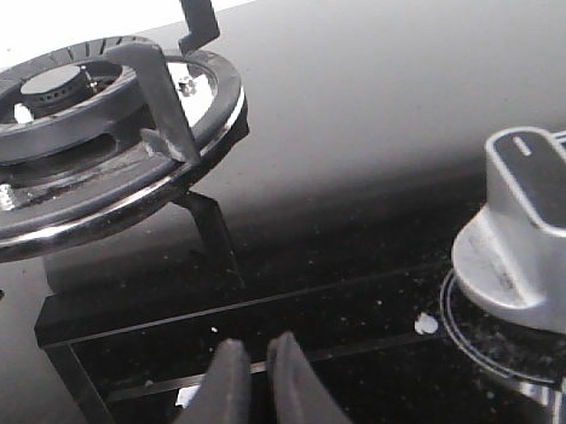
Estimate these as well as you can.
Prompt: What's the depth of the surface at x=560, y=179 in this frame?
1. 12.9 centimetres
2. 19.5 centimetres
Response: 1

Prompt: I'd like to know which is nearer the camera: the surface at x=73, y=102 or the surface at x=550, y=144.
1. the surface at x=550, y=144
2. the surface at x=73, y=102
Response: 1

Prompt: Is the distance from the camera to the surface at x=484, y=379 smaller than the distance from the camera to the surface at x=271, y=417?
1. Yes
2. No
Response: 2

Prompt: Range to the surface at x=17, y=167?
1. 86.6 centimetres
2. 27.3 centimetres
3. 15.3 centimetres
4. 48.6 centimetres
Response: 2

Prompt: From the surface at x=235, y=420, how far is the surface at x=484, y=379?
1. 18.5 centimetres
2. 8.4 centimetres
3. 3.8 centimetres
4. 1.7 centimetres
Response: 2

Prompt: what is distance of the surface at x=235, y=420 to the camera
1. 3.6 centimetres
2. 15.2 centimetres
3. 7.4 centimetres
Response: 3

